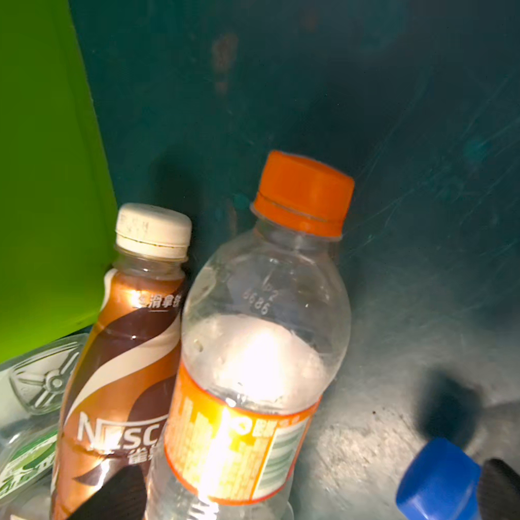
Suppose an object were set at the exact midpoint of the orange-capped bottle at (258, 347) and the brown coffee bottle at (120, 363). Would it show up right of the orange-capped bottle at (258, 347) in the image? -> no
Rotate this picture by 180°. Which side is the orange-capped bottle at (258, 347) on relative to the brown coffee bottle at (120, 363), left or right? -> left
